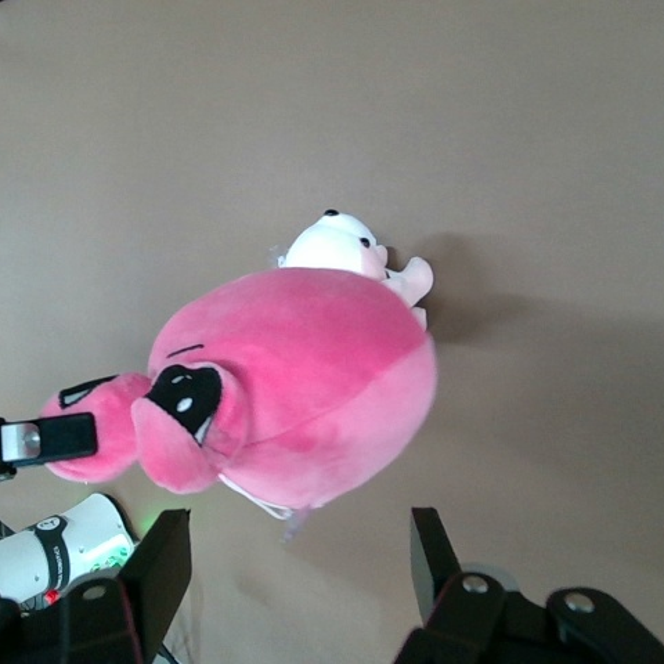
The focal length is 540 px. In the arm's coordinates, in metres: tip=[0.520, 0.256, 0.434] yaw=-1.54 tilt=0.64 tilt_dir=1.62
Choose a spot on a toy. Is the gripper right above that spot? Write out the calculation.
Toy: at (338, 242)
Going straight down, the gripper lands at: (588, 344)
Offset right in the picture ≈ -0.190 m
Offset up in the picture ≈ 0.100 m
Picture right, in the arm's axes = (cos(yaw), sin(yaw)) = (cos(-1.54), sin(-1.54)) = (0.031, -1.000)
Picture up, in the arm's axes = (-sin(yaw), cos(yaw)) = (1.000, 0.031)
Move = offset right × picture right + offset up × picture up = -0.190 × (0.031, -1.000) + 0.100 × (1.000, 0.031) = (0.094, 0.193) m
New position = tip + move = (0.520, 0.256) + (0.094, 0.193) = (0.614, 0.449) m
Length of the move = √(0.094² + 0.193²) = 0.215 m
Lined up (within 0.02 m)? 0.215 ≥ 0.02, so no
